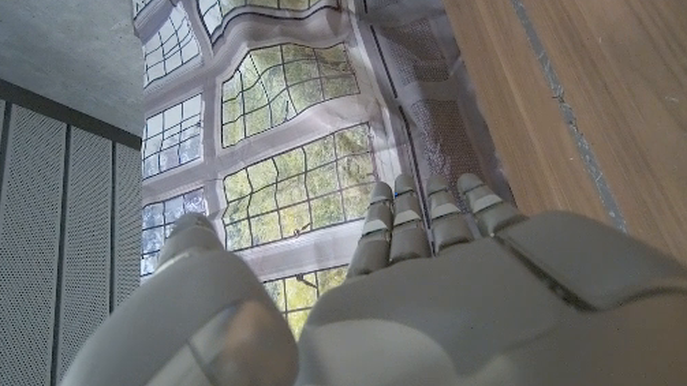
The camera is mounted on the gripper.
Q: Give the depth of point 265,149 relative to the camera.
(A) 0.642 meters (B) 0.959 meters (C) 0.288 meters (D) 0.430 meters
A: A
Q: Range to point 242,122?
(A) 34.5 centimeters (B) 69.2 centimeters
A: B
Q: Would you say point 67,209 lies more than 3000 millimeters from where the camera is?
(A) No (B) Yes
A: A
